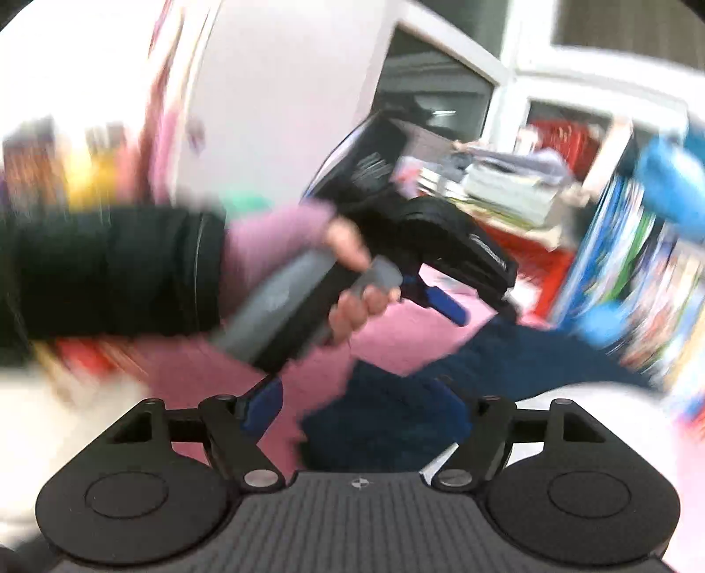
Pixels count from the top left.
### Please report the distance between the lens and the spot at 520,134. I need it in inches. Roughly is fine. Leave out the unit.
20

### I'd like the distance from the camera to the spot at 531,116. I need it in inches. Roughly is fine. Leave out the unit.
27

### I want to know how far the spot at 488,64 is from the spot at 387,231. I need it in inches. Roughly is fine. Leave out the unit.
31

